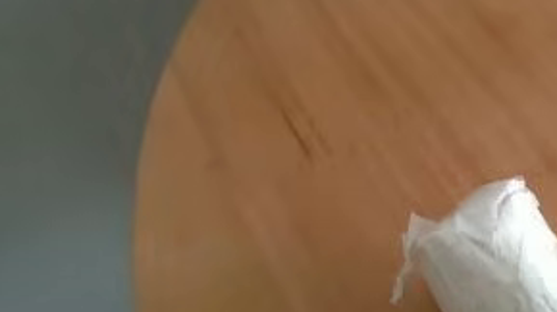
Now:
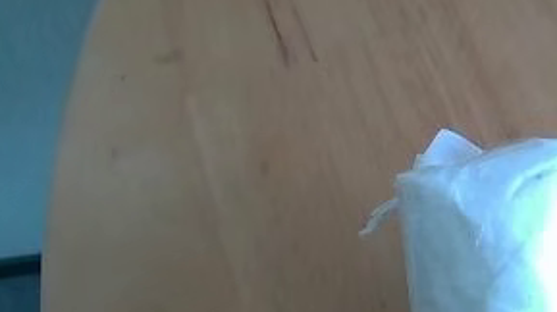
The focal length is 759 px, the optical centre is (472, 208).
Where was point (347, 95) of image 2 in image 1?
[361, 176]
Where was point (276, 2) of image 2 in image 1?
[293, 115]
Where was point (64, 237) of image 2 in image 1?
[151, 307]
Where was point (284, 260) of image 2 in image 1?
[334, 301]
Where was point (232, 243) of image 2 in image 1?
[290, 294]
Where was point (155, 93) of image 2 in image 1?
[207, 191]
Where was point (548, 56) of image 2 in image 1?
[506, 133]
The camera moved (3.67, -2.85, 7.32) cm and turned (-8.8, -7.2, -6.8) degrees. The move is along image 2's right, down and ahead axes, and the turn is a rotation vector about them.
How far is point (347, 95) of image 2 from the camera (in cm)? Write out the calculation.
In image 1: (361, 176)
Lens distortion: small
Without the rotation = (361, 176) rotated by (8.8, 7.2, 6.8) degrees = (467, 51)
Shift in x = 467 − 347 = 120 px
Pixels from centre = 467 − 472 = -5 px
Depth = (focal length × move right − pixels from centre × move ahead) ÷ shift = (759 × 3.67 − (-5) × 7.32) ÷ 120 = (2785.53 − (-36.6)) ÷ 120 = 2822.13 ÷ 120 = 23.5 cm
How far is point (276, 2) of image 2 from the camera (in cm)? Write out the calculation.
In image 1: (293, 115)
Lens distortion: small
Without the rotation = (293, 115) rotated by (8.8, 7.2, 6.8) degrees = (406, -19)
Shift in x = 406 − 276 = 130 px
Pixels from centre = 406 − 472 = -66 px
Depth = (focal length × move right − pixels from centre × move ahead) ÷ shift = (759 × 3.67 − (-66) × 7.32) ÷ 130 = (2785.53 − (-483.12)) ÷ 130 = 3268.65 ÷ 130 = 25.1 cm
